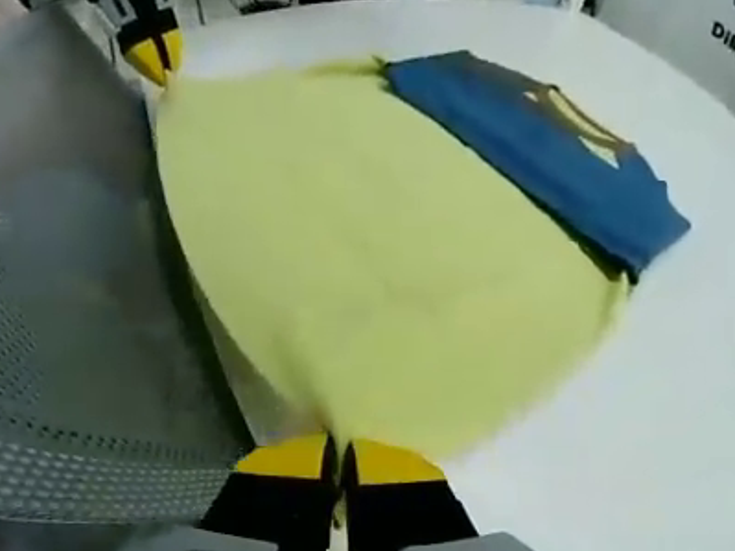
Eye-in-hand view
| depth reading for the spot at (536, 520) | 14.5 cm |
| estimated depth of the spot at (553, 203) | 26.3 cm |
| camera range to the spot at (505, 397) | 17.6 cm |
